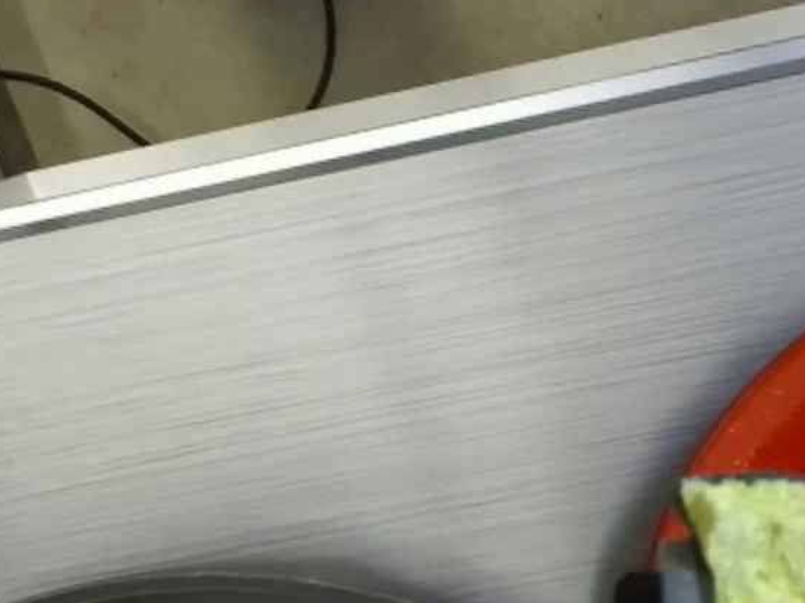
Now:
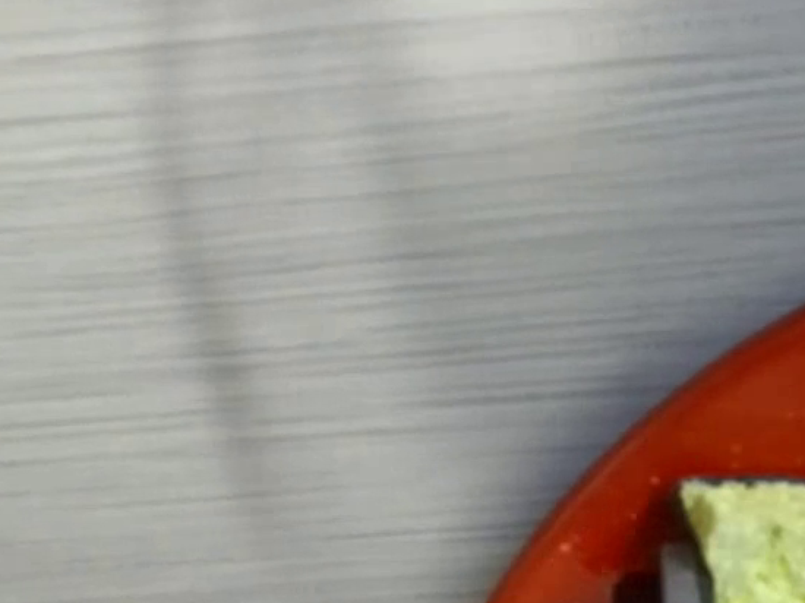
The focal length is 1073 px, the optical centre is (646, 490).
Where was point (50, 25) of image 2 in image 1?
[437, 195]
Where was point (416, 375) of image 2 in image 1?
[631, 352]
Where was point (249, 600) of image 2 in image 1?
[544, 485]
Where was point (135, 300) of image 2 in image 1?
[481, 329]
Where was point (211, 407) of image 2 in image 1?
[522, 382]
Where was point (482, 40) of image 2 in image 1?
[659, 177]
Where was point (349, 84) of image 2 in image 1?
[591, 207]
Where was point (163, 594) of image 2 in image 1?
[496, 487]
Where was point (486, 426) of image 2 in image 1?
[670, 375]
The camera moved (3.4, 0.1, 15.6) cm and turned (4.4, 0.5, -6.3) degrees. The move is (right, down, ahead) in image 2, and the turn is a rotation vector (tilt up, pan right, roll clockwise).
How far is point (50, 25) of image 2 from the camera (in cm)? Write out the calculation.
Match in image 1: (437, 195)
Lens distortion: small
With the camera's turn undone = (437, 195) rotated by (-4.4, -0.5, 6.3) degrees = (460, 260)
Disparity in x = 460 - 50 = 410 px
Pixels from centre = 460 - 646 = -186 px
Depth = (focal length × move right - pixels from centre × move ahead) / disparity = (1073 × 3.4 - (-186) × 15.6) / 410 = (3648.2 - (-2901.6)) / 410 = 6549.8 / 410 = 16.0 cm
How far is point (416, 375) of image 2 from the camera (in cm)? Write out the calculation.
Match in image 1: (631, 352)
Lens distortion: small
With the camera's turn undone = (631, 352) rotated by (-4.4, -0.5, 6.3) degrees = (632, 434)
Disparity in x = 632 - 416 = 216 px
Pixels from centre = 632 - 646 = -14 px
Depth = (focal length × move right - pixels from centre × move ahead) / disparity = (1073 × 3.4 - (-14) × 15.6) / 216 = (3648.2 - (-218.4)) / 216 = 3866.6 / 216 = 17.9 cm
